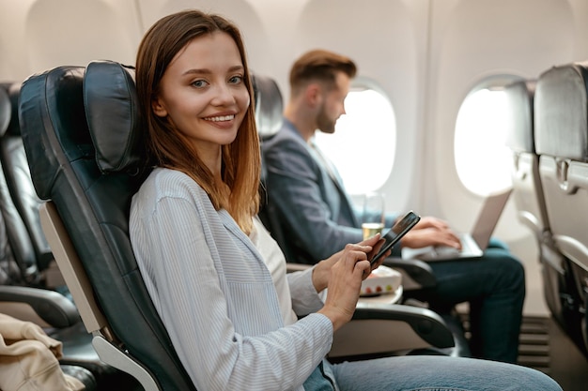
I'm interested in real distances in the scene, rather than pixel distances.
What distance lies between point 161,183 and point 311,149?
66.2 inches

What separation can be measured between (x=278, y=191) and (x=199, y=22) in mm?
1402

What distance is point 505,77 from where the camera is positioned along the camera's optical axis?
12.8 ft

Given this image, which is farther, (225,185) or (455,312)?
(455,312)

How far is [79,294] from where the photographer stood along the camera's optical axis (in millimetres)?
1235

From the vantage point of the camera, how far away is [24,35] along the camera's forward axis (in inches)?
161

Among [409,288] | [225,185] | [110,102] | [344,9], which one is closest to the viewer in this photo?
[110,102]

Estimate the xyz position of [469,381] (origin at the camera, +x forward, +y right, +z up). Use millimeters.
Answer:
(1336, 383, -406)

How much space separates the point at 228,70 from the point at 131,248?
42 centimetres

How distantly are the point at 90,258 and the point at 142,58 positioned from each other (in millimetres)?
422

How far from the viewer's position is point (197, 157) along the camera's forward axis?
1302 mm

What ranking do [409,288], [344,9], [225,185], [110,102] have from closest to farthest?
[110,102], [225,185], [409,288], [344,9]

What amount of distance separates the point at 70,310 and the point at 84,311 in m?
0.87

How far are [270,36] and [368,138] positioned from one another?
943 millimetres

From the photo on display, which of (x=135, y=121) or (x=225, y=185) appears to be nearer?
(x=135, y=121)

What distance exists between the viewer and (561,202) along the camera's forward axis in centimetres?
221

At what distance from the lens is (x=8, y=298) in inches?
80.4

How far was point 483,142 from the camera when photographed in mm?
4121

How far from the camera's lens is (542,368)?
3.08 meters

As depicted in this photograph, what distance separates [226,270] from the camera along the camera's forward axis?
1.20m

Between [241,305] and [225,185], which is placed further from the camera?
[225,185]

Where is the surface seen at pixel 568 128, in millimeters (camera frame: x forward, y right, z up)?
(1824, 820, 199)

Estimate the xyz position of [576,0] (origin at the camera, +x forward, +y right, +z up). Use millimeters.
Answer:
(3590, 1657, 1147)
